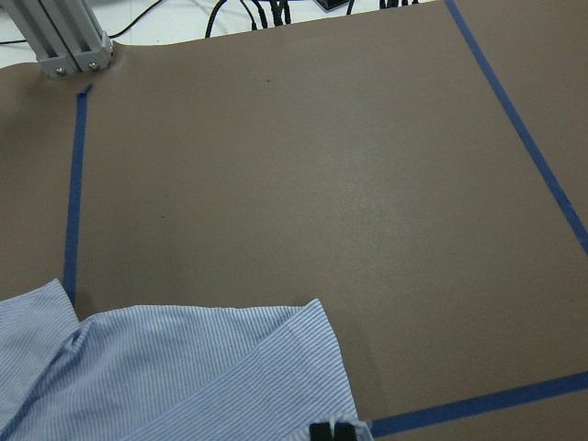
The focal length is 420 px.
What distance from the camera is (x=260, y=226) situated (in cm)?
34.3

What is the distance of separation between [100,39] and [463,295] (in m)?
0.405

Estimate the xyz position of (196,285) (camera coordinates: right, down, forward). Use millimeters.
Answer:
(-75, 50, 321)

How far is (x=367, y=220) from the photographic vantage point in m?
0.344

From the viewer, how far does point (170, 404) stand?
11.03 inches

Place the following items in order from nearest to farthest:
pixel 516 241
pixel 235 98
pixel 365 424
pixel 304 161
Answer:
1. pixel 365 424
2. pixel 516 241
3. pixel 304 161
4. pixel 235 98

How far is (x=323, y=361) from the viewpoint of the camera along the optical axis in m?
0.279

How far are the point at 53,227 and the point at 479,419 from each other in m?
0.348

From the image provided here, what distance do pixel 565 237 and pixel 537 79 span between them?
17.3 centimetres

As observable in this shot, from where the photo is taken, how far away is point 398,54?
436 millimetres

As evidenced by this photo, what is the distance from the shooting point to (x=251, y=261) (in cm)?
32.8

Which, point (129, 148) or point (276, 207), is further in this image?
point (129, 148)

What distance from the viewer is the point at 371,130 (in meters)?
0.390

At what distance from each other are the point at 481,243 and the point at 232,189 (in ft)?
0.673

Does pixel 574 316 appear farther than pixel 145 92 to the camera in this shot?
No

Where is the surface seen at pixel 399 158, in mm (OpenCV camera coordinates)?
(91, -53, 373)

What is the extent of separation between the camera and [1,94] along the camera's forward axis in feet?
1.401

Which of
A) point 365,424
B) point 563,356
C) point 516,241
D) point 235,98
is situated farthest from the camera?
point 235,98

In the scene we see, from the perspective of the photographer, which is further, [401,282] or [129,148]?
[129,148]

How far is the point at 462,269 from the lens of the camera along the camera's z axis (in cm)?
32.1

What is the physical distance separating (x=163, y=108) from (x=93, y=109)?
7.0cm

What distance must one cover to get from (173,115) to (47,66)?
0.457 feet

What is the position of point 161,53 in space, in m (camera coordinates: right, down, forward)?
(-0.141, -0.175, 0.449)
